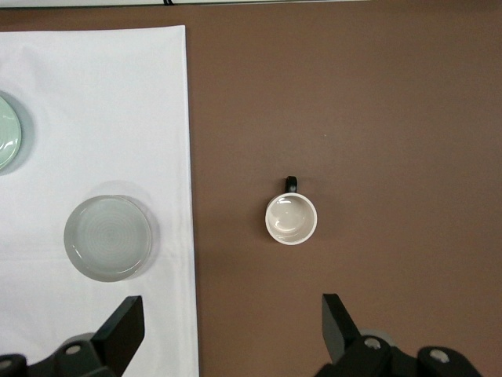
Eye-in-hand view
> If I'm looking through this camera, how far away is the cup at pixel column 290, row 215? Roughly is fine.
Close to 0.64 m.
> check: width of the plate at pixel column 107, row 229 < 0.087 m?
No
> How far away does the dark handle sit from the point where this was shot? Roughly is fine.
Approximately 0.61 m.
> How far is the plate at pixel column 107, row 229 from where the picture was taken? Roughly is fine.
0.64 m.
